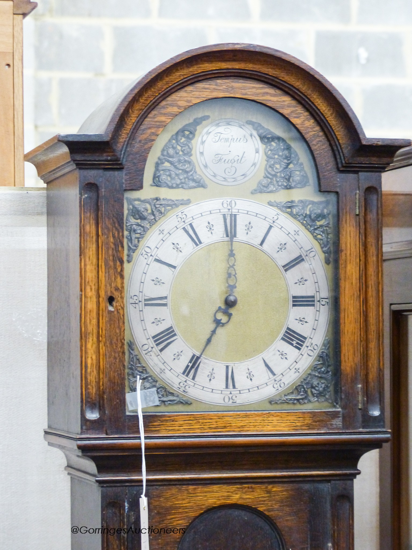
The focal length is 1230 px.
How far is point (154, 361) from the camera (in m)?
1.422
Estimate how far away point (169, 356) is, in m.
1.426
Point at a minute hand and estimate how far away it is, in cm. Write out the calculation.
Position in the image: (231, 268)
Endpoints: (231, 211), (231, 307)
Apparent size = 307 - 211 = 96 px
Real size ≈ 11.2 cm
Distance = focal length × real size / apparent size = 1230 × 11.2 / 96 = 143.5 cm
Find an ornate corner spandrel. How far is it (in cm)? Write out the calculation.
Position in the image: (179, 160)
Endpoints: (170, 188), (193, 119)
Apparent size = √((193 - 170)² + (188 - 119)²) = 73 px
Real size ≈ 8.5 cm
Distance = focal length × real size / apparent size = 1230 × 8.5 / 73 = 143.2 cm
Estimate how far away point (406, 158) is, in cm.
164.6
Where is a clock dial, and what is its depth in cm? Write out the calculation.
Position in the image: (232, 265)
Endpoints: (223, 98), (239, 408)
Apparent size = √((239 - 223)² + (408 - 98)²) = 310 px
Real size ≈ 36.3 cm
Distance = focal length × real size / apparent size = 1230 × 36.3 / 310 = 144.0 cm
